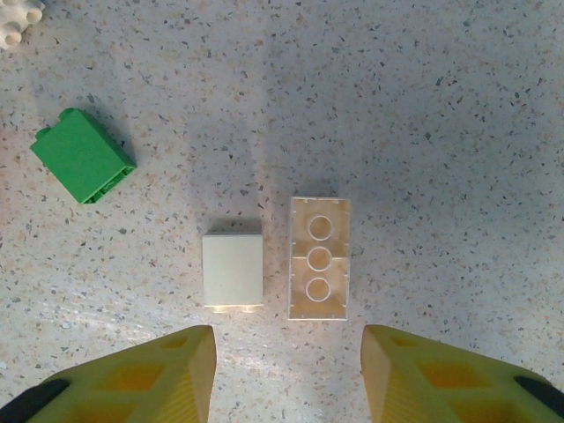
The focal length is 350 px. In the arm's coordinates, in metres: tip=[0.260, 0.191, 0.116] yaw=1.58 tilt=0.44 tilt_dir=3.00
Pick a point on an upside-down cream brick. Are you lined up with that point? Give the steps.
Upside-down cream brick: pixel (319, 257)
Going straight down, the gripper lands at: (275, 271)
Offset right in the image ≈ 0.022 m
Offset up in the image ≈ 0.011 m
Image right, in the arm's axes = (cos(yaw), sin(yaw)) = (cos(1.58), sin(1.58)) = (-0.009, 1.000)
Image up, in the arm's axes = (-sin(yaw), cos(yaw)) = (-1.000, -0.009)
Move = offset right · image right + offset up · image up = 0.022 · (-0.009, 1.000) + 0.011 · (-1.000, -0.009) = (-0.011, 0.022) m
Goal = tip + move = (0.260, 0.191) + (-0.011, 0.022) = (0.249, 0.213) m
Length of the move = √((-0.011)² + 0.022²) = 0.025 m
Lined up (within 0.02 m)? 0.025 ≥ 0.02, so no
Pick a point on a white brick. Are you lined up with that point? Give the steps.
White brick: pixel (233, 270)
Going straight down, the gripper lands at: (275, 271)
Offset right in the image ≈ -0.023 m
Offset up in the image ≈ 0.005 m
Image right, in the arm's axes = (cos(yaw), sin(yaw)) = (cos(1.58), sin(1.58)) = (-0.009, 1.000)
Image up, in the arm's axes = (-sin(yaw), cos(yaw)) = (-1.000, -0.009)
Move = offset right · image right + offset up · image up = -0.023 · (-0.009, 1.000) + 0.005 · (-1.000, -0.009) = (-0.005, -0.023) m
Goal = tip + move = (0.260, 0.191) + (-0.005, -0.023) = (0.255, 0.168) m
Length of the move = √((-0.005)² + (-0.023)²) = 0.024 m
Lined up (within 0.02 m)? 0.024 ≥ 0.02, so no
